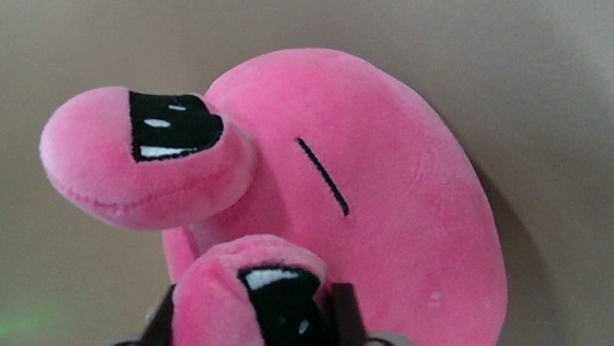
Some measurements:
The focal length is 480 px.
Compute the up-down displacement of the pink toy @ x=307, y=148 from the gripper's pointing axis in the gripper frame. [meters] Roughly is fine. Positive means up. +0.05
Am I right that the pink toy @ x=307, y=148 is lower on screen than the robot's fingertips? no
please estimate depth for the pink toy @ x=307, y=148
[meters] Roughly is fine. 0.17
